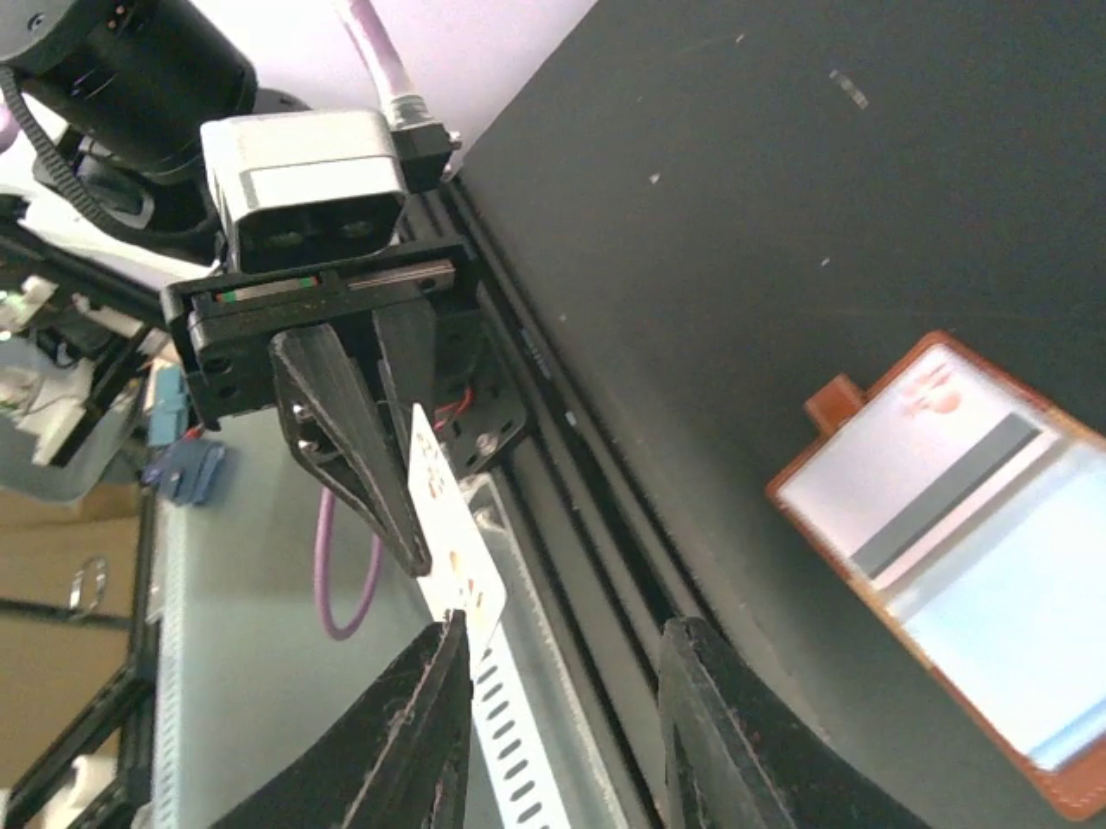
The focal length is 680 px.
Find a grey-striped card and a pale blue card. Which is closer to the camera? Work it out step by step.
Grey-striped card: at (942, 501), depth ≈ 26.6 cm
Pale blue card: at (1037, 648), depth ≈ 22.9 cm
Comparison: 22.9 < 26.6
Closer: pale blue card
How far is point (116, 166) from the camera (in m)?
0.265
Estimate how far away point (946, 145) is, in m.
0.330
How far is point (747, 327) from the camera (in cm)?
36.8
